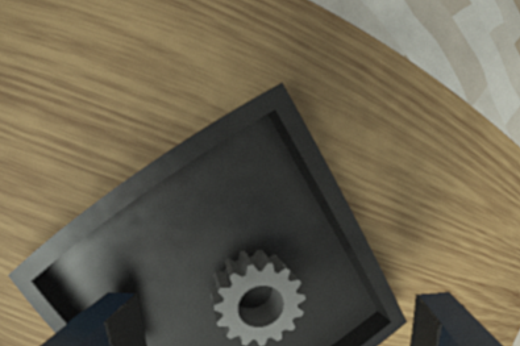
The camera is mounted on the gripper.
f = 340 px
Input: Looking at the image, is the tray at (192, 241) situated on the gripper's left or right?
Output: left
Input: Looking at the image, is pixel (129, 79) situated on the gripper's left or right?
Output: left
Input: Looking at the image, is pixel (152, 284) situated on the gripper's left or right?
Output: left
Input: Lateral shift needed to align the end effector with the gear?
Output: 4mm to the left
